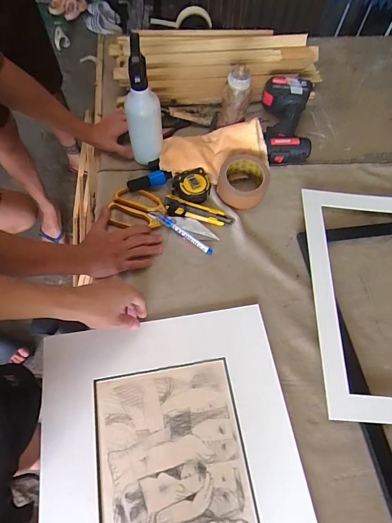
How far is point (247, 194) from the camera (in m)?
0.666
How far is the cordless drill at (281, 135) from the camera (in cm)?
76.6
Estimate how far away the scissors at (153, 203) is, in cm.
66.7
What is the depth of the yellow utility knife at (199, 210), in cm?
67.1
